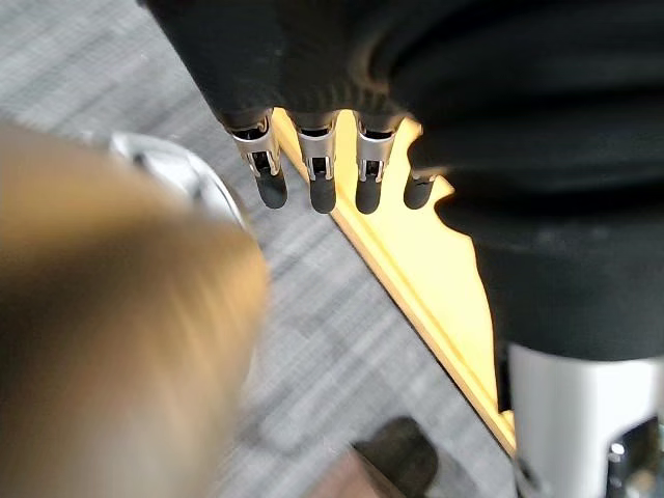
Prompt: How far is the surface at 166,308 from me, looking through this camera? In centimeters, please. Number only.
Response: 11.2

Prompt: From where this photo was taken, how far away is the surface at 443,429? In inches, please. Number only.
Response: 27.7

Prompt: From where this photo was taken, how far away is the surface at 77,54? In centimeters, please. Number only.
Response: 43.2

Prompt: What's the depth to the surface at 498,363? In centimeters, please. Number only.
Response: 7.9

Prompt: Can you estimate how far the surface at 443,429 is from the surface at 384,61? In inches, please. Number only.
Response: 31.4

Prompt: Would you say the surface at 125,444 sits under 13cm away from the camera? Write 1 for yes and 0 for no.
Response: 1

